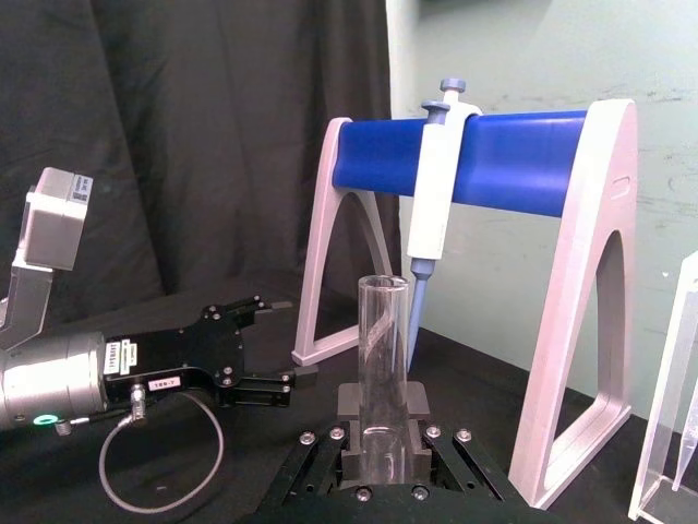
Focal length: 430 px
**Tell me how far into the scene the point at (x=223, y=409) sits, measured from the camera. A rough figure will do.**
approximately 436 mm

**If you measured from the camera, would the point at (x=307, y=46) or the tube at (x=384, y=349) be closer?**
the tube at (x=384, y=349)

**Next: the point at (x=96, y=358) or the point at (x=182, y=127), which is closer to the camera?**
the point at (x=96, y=358)

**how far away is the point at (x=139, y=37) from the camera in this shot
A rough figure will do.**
approximately 632 mm

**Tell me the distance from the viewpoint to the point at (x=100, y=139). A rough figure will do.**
approximately 624 mm

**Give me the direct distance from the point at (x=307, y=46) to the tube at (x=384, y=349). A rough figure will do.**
approximately 753 mm

